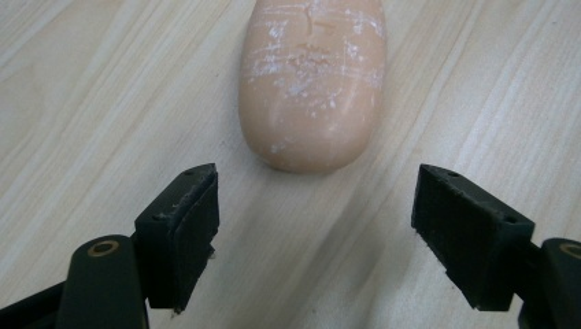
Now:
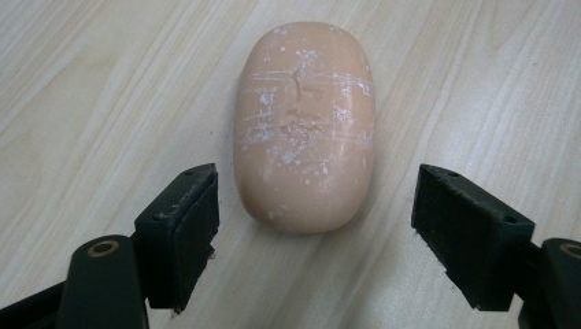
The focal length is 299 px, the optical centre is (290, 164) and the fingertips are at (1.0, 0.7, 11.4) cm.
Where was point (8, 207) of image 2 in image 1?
[8, 138]
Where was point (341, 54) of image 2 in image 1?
out of view
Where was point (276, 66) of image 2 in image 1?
[287, 0]
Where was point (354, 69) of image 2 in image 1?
[367, 7]
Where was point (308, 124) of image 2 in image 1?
[318, 58]
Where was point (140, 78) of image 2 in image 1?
[148, 17]
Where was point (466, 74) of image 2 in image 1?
[482, 30]
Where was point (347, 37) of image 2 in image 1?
out of view
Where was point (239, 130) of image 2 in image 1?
[246, 64]
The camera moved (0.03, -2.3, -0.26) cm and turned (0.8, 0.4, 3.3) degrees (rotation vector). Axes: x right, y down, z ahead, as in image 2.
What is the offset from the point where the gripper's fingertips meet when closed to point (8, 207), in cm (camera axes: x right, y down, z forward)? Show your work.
In image 1: (8, 138)
Lens distortion: small
With the camera's turn undone = (8, 138) rotated by (-0.8, -0.4, -3.3) degrees = (3, 158)
Parallax in y = 158 − 207 = -49 px
Pixels from centre = 158 − 164 = -6 px
Depth = (focal length × move down − pixels from centre × move ahead) ÷ parallax = (299 × (-2.3) − (-6) × (-0.26)) ÷ (-49) = (-687.7 − 1.56) ÷ (-49) = -689.26 ÷ (-49) = 14.1 cm
Right of the camera = (x − centre x) × depth ÷ focal length = (8 − 290) × 14.1 ÷ 299 = -13.3 cm
Down from the camera = (y − centre y) × depth ÷ focal length = (207 − 164) × 14.1 ÷ 299 = 2.0 cm
Offset = (right, down, depth) − fingertips = (-13.3, 2.0, 14.1) − (1.0, 0.7, 11.4) = (-14.3, 1.3, 2.7) cm
Would the fingertips close on that exact spot? no
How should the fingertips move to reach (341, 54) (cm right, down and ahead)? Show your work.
In image 1: out of view, so can't triangulate
Depth ≈ 12.1 cm
Right of the camera = (x − centre x) × depth ÷ focal length = (341 − 290) × 12.1 ÷ 299 = 2.1 cm
Down from the camera = (y − centre y) × depth ÷ focal length = (54 − 164) × 12.1 ÷ 299 = -4.5 cm
Offset = (right, down, depth) − fingertips = (2.1, -4.5, 12.1) − (1.0, 0.7, 11.4) = (1.1, -5.2, 0.7) cm
Would the fingertips close on that exact spot? no
